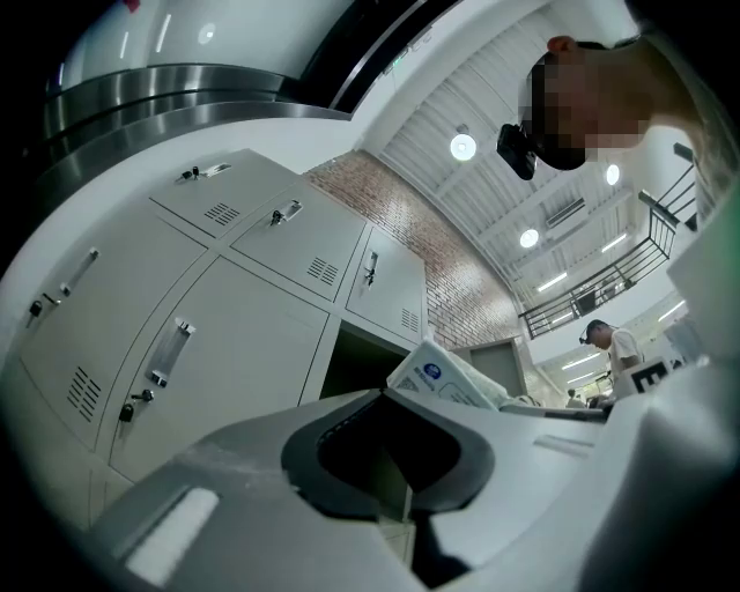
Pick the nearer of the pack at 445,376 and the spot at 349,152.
The pack at 445,376 is nearer.
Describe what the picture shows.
A wide-angle view looks up past a gripper at grey metal lockers with keys in their locks, a white package with blue print, a brick wall, a railed upper level, and people wearing head-mounted gear.
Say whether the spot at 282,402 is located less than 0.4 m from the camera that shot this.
Yep.
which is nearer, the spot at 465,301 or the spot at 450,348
The spot at 450,348 is closest.
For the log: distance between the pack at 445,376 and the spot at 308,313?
0.28 m or so.
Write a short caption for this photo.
A fisheye view from a gripper beside a bank of grey lockers in a bright, high-ceilinged room.
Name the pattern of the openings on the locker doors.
Rows of short parallel slots
